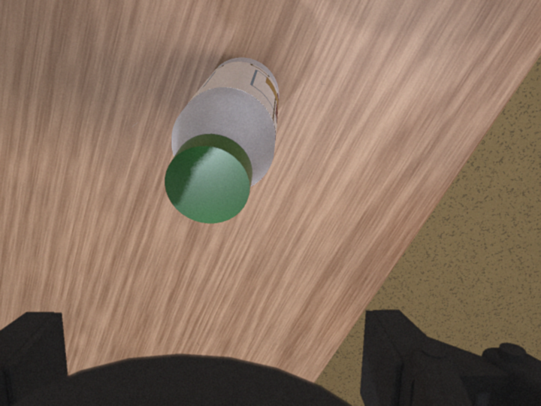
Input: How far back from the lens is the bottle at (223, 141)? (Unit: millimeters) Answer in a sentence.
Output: I'd estimate 151 millimetres.
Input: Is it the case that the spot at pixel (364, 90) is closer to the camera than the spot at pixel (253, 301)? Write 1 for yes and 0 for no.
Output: 1
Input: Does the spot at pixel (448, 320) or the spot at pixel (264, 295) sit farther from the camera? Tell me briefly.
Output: Farther: the spot at pixel (448, 320)
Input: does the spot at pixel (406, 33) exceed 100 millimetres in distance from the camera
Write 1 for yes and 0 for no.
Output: 1
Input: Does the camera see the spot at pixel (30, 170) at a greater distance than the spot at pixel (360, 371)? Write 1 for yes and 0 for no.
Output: 0
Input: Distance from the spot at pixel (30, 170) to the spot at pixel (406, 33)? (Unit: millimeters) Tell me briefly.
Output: Approximately 260 millimetres.
